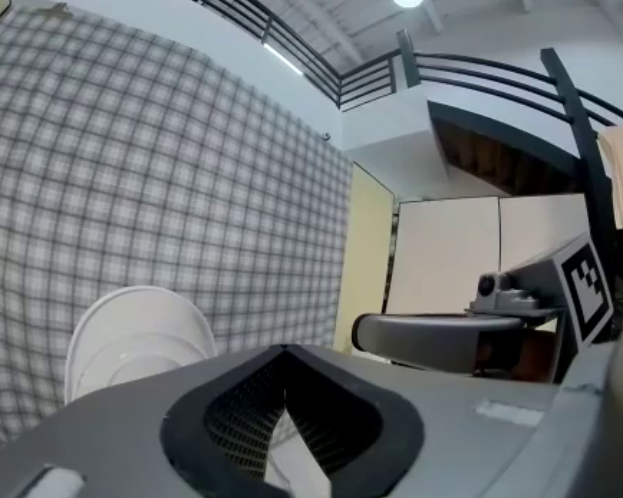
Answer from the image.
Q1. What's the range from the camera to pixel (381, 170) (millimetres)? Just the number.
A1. 2722

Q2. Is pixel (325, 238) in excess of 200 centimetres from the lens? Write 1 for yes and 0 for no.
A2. 0

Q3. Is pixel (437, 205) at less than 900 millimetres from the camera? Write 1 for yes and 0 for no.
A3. 0

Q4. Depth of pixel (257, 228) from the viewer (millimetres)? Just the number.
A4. 833

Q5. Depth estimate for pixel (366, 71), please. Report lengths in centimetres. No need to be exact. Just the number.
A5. 237

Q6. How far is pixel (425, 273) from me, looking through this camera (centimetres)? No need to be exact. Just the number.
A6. 181

